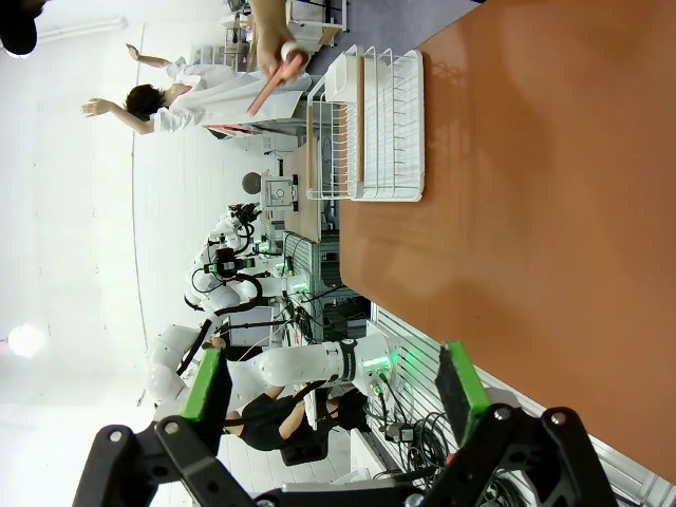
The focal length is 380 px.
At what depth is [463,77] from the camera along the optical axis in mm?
588

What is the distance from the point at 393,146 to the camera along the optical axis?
816 millimetres

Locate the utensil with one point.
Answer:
(270, 81)

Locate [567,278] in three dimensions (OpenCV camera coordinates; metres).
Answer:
(0.286, 0.022, 0.420)

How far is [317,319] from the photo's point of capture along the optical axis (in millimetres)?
2250

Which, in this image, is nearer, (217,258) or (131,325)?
(217,258)

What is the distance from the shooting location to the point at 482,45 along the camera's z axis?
525mm

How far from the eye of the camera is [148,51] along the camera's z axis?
312.2 centimetres

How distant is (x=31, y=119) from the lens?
2.823 m

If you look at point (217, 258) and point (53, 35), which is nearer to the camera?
point (217, 258)

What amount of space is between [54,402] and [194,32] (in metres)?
4.049

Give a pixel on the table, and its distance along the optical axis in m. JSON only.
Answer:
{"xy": [508, 210], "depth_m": 0.522}

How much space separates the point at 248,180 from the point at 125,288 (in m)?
1.675

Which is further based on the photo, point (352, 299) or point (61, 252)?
point (61, 252)

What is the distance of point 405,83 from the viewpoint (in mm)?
785

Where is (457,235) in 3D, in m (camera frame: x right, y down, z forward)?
(0.211, -0.046, 0.656)

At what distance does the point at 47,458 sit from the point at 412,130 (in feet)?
11.918

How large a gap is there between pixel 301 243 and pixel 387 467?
155.6 centimetres

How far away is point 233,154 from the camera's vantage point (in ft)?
11.801
